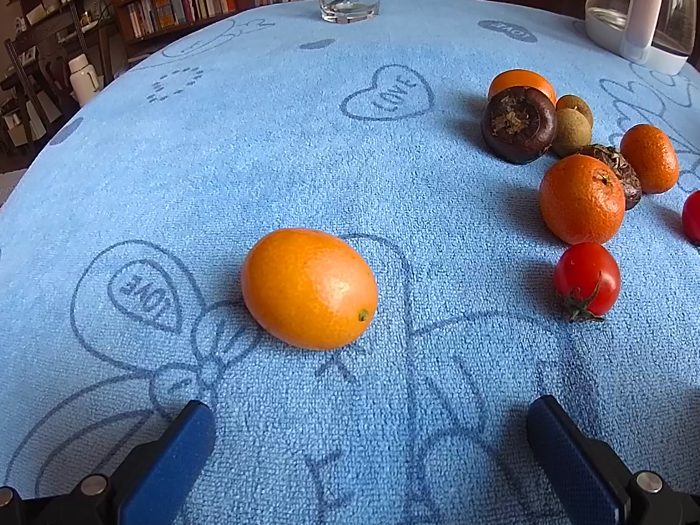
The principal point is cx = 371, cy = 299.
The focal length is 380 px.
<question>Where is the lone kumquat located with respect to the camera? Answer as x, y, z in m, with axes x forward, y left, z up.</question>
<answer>(0.106, 0.017, -0.001)</answer>
